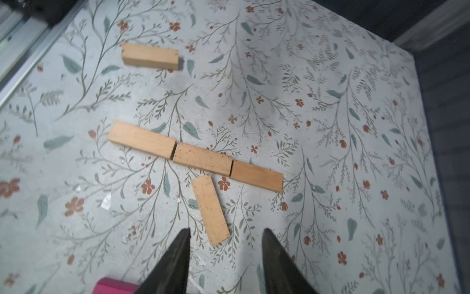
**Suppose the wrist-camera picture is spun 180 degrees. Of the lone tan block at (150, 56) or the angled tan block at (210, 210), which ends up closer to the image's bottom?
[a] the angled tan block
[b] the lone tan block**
b

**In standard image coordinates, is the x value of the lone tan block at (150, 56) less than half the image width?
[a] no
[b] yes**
b

